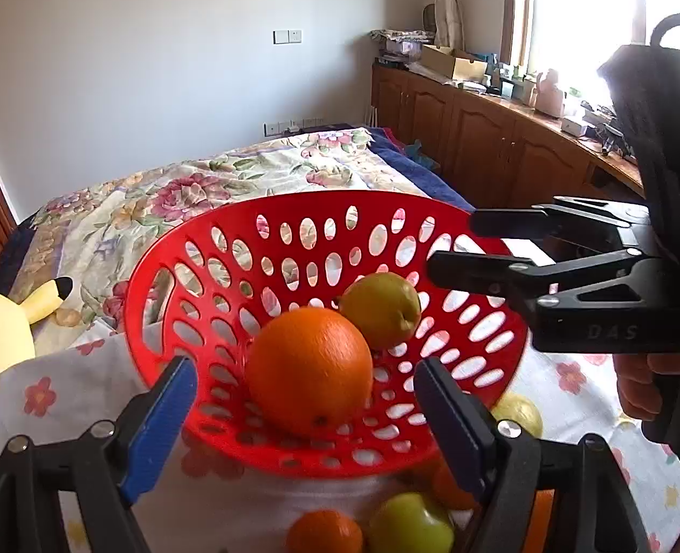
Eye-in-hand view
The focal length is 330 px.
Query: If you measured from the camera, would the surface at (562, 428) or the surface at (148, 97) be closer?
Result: the surface at (562, 428)
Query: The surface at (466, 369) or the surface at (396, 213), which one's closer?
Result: the surface at (466, 369)
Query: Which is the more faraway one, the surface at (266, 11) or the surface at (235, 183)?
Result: the surface at (266, 11)
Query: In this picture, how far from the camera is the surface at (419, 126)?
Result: roughly 172.3 centimetres
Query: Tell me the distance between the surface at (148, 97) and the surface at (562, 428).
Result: roughly 202.0 centimetres
